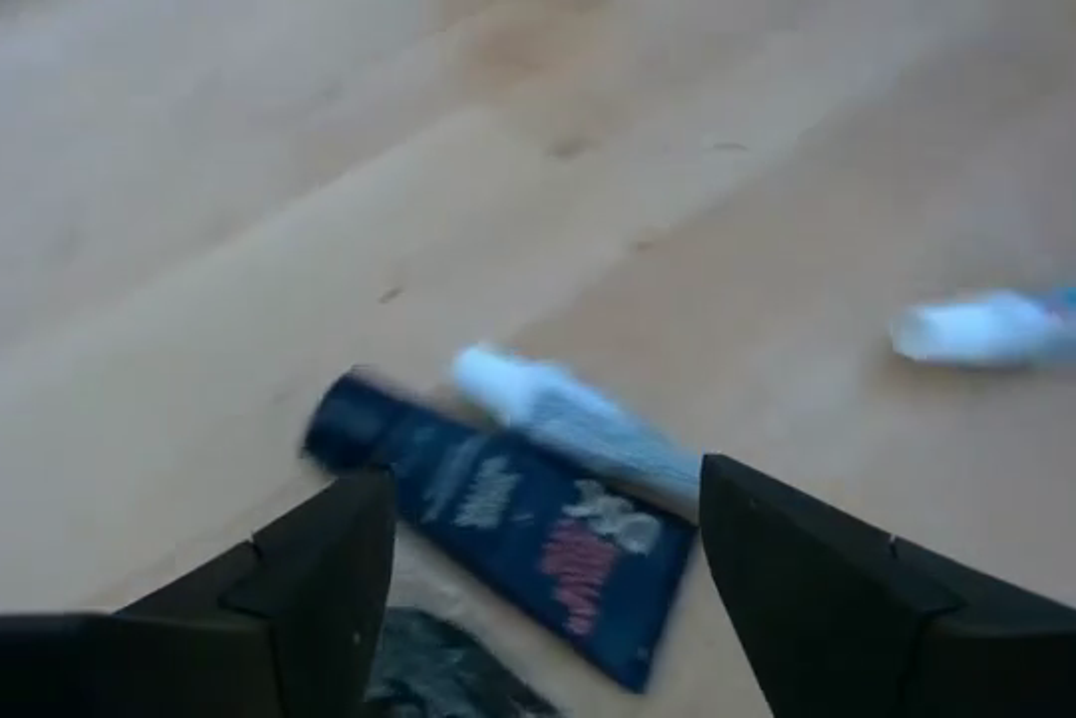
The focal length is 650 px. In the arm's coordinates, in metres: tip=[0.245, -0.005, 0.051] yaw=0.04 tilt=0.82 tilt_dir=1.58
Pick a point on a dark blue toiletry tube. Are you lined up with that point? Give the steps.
Dark blue toiletry tube: pixel (572, 547)
Spot straight below the gripper: (518, 547)
Error right in the picture ≈ 0.014 m
Error up in the picture ≈ 0.000 m
Picture right, in the arm's axes = (cos(yaw), sin(yaw)) = (cos(0.04), sin(0.04)) = (0.999, 0.040)
Picture up, in the arm's axes = (-sin(yaw), cos(yaw)) = (-0.040, 0.999)
Move = error right · picture right + error up · picture up = 0.014 · (0.999, 0.040) + 0.000 · (-0.040, 0.999) = (0.014, 0.001) m
Goal = tip + move = (0.245, -0.005) + (0.014, 0.001) = (0.259, -0.004) m
Distance to move = √(0.014² + 0.001²) = 0.014 m
Lined up (within 0.02 m)? 0.014 < 0.02, so yes
